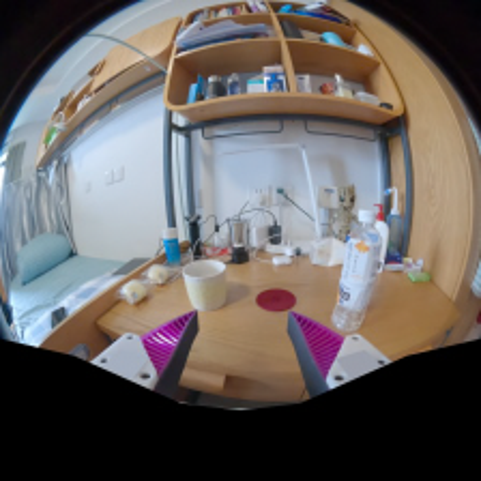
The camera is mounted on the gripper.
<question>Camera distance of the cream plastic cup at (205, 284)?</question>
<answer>Approximately 34.2 cm.</answer>
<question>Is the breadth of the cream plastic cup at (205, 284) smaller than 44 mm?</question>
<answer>no</answer>
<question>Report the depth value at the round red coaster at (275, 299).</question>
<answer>It's about 39.3 cm away.</answer>
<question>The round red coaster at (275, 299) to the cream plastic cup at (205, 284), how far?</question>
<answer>That's roughly 15.9 cm.</answer>
